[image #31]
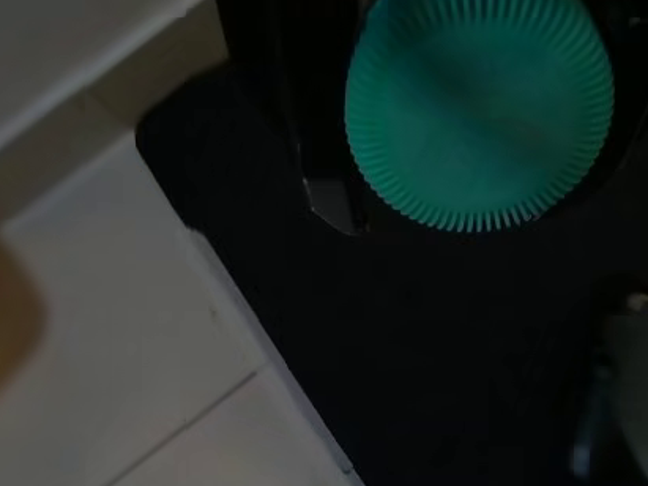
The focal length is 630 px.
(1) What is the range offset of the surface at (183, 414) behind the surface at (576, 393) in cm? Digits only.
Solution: 10.7
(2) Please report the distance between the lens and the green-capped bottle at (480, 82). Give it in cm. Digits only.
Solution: 6.9
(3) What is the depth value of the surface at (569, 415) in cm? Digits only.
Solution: 44.2
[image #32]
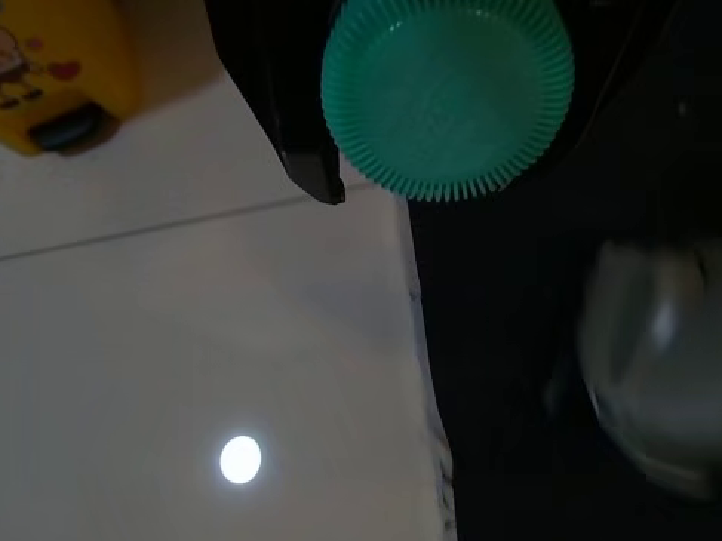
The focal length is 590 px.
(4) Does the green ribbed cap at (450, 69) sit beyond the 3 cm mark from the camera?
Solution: Yes.
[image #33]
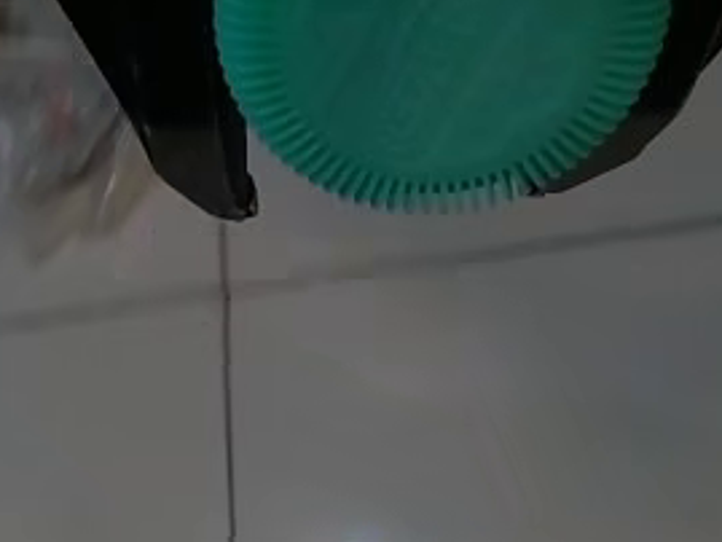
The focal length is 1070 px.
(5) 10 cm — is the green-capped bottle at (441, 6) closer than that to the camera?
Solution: Yes.
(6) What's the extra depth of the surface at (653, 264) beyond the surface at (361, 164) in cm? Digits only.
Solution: 53.1
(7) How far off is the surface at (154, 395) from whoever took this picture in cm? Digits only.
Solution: 67.6
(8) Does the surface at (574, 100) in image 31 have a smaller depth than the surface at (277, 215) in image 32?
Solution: Yes.
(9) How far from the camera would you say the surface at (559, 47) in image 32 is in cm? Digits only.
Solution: 6.6
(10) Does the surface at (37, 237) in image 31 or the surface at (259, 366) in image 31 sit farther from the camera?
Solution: surface at (37, 237) in image 31
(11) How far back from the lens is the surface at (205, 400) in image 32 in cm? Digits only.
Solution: 56.4
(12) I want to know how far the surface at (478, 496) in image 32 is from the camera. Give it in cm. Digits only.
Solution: 47.3
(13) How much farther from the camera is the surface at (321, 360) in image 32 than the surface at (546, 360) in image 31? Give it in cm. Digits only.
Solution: 8.0
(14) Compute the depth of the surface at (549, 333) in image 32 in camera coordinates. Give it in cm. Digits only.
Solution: 48.7
